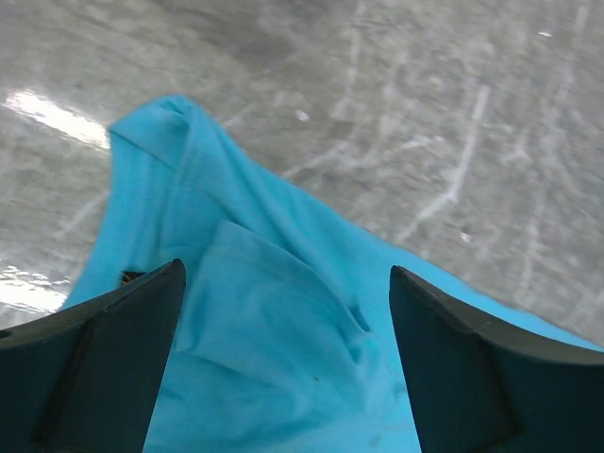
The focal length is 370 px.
The lateral shift required before the jaws line up with the cloth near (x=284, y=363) is 5 millimeters left.
